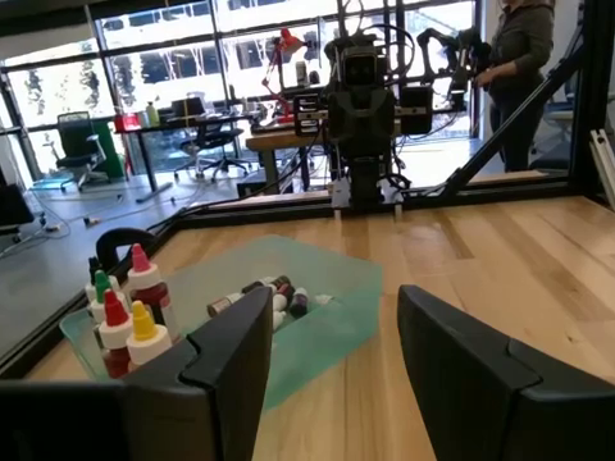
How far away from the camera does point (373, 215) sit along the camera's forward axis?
29.08 inches

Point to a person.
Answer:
(522, 53)

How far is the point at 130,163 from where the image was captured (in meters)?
4.600

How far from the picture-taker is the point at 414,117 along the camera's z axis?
0.570m

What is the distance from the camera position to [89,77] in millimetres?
4323

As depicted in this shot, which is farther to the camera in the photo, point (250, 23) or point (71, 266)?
point (250, 23)

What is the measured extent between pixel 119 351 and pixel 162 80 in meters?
4.534

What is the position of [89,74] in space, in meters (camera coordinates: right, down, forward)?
(-2.304, -1.641, 4.314)

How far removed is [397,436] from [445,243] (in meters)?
0.348

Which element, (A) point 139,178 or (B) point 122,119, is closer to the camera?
(B) point 122,119

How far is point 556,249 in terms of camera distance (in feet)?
1.745

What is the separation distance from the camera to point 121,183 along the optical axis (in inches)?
191.41

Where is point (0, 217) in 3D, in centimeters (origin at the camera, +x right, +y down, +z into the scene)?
(-266.4, -11.7, 351.8)

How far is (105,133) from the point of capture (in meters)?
4.491

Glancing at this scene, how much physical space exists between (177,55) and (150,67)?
0.313m

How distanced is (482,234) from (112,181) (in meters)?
4.977

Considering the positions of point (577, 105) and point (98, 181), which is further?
point (98, 181)

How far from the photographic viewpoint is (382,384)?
0.340 metres
